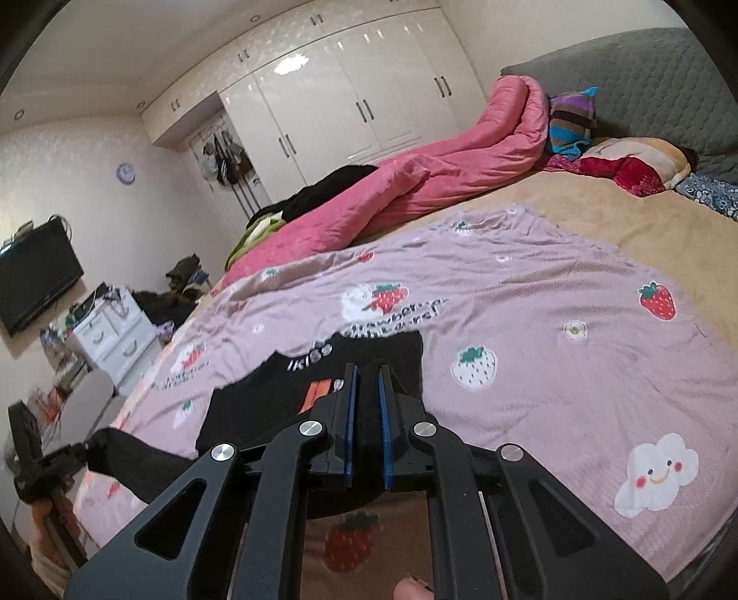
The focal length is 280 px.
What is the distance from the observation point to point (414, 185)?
98.6 cm

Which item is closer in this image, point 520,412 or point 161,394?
point 520,412

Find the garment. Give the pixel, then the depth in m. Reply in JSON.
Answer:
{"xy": [258, 406], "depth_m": 0.420}

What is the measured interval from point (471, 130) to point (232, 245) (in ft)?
10.529

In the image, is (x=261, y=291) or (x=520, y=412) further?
(x=261, y=291)

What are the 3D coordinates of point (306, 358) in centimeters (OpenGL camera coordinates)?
(-10.8, -10.1, -49.5)

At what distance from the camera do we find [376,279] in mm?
659

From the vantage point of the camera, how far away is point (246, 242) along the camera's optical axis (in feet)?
4.304

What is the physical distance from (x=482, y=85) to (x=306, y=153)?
188.6 centimetres

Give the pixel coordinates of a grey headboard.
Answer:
(645,77)

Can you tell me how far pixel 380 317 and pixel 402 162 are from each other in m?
0.721

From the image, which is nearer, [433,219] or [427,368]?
[427,368]

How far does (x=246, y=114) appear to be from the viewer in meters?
2.123

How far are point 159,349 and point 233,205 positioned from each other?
2.216m

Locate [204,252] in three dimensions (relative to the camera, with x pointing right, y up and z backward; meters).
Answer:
(-1.836, 0.571, -2.793)

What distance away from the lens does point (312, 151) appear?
237.5 centimetres

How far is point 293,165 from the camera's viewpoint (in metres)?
2.433

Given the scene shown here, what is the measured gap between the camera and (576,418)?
208mm

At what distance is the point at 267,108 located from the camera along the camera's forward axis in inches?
83.16
